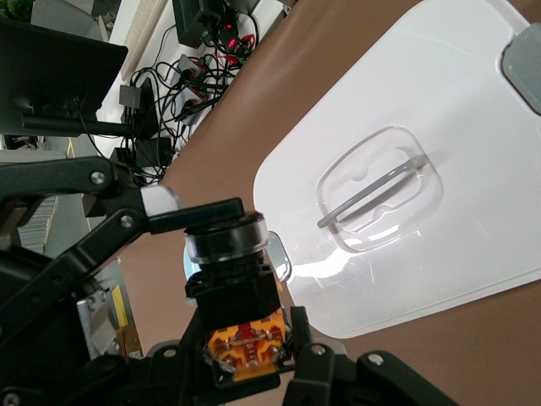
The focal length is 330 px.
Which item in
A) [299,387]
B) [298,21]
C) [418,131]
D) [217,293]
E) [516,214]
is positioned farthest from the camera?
[298,21]

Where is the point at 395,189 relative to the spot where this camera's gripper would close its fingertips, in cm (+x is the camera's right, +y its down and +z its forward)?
(12.3, -7.4, 13.4)

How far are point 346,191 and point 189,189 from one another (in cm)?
59.9

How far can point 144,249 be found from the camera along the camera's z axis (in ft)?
3.64

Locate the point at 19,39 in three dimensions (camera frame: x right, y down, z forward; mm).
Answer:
(-527, -344, 678)

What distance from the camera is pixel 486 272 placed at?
250 millimetres

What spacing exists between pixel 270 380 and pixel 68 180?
115mm

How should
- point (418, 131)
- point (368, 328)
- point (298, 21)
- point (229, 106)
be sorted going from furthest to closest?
point (229, 106) → point (298, 21) → point (368, 328) → point (418, 131)

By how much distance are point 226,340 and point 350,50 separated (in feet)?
1.59

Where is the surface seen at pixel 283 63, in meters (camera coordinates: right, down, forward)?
(0.020, -0.255, 0.588)

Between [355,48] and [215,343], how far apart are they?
482 mm

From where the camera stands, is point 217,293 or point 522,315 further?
point 522,315

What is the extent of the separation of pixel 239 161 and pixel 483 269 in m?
0.53

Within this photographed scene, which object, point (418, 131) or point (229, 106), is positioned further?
point (229, 106)

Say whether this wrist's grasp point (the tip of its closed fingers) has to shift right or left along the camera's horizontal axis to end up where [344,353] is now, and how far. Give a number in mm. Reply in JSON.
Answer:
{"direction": "right", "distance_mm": 38}

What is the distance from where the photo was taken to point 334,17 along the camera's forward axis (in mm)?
509

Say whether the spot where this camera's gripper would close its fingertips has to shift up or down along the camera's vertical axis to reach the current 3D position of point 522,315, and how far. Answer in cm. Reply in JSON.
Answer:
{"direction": "down", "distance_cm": 5.4}

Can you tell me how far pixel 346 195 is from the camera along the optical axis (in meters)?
0.34

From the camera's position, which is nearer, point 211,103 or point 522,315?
point 522,315

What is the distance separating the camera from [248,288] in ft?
0.42

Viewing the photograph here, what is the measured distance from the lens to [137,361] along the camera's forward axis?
11.9 centimetres

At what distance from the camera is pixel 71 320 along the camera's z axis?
13.4 cm

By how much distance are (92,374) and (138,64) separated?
119.1 cm

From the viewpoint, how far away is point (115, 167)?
0.14m

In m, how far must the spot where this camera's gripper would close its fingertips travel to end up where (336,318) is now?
0.22

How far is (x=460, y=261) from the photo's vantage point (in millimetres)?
263

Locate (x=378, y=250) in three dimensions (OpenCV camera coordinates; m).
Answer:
(0.102, 0.045, 0.315)
